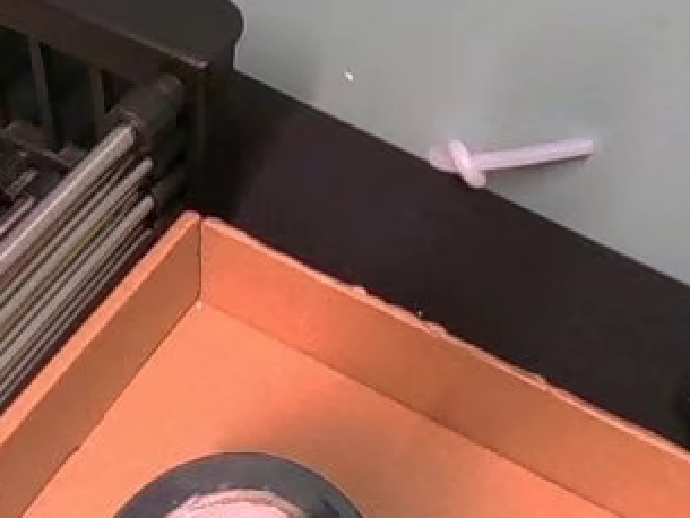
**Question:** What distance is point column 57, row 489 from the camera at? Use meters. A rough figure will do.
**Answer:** roughly 0.25 meters

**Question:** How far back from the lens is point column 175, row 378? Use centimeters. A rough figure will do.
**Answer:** roughly 28 centimeters

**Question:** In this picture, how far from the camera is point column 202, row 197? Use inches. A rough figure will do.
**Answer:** roughly 11 inches

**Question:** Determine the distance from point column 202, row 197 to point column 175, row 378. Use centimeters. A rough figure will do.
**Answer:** roughly 6 centimeters

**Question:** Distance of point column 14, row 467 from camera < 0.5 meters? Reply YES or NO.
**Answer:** YES

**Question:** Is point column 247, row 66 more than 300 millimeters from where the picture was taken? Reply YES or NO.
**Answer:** YES

